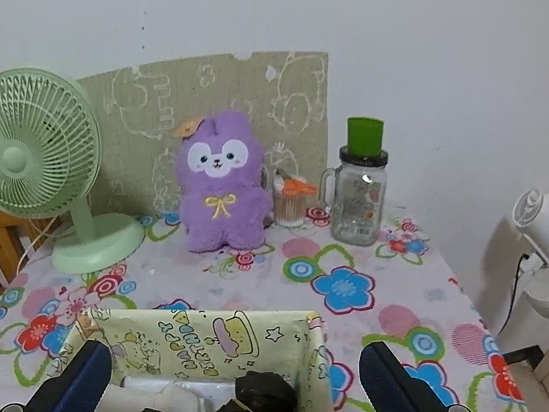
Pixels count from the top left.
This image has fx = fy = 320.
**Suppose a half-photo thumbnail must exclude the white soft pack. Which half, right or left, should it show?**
right

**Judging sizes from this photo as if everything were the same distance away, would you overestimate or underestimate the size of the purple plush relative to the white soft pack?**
underestimate

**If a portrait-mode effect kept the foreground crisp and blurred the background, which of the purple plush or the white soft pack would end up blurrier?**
the purple plush

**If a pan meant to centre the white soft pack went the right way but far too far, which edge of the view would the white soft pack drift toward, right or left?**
right

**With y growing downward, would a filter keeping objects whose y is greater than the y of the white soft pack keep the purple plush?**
no

